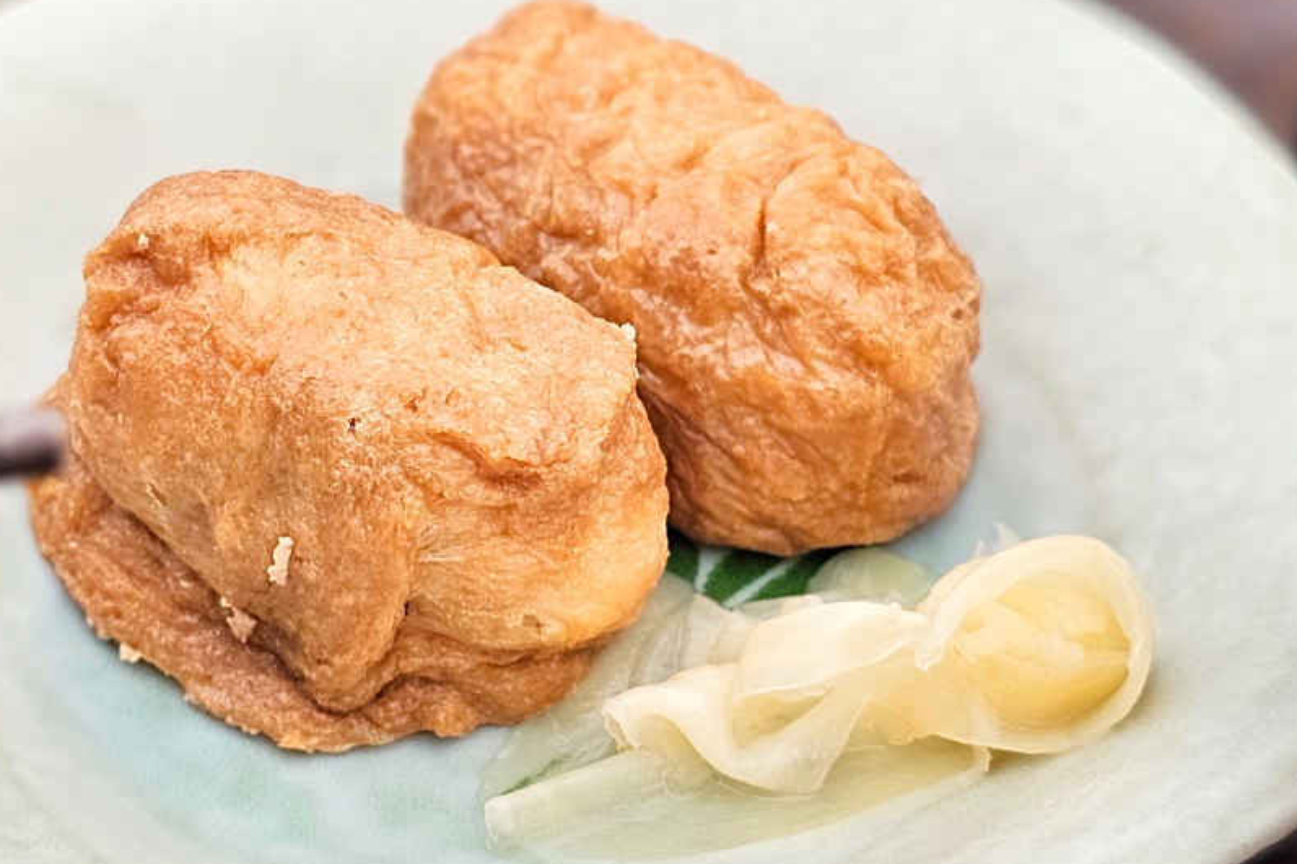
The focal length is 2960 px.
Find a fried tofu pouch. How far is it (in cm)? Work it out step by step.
Position in the image: (347, 466)
Edges: (78, 331), (635, 612)
Size in pixels = √((635 - 78)² + (612 - 331)²) = 624 px
Actual size ≈ 6.3 cm
Depth = focal length × actual size / size in pixels = 2960 × 6.3 / 624 = 29.9 cm
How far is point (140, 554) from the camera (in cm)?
32.7
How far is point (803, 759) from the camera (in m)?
0.302
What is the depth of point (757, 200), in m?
0.312
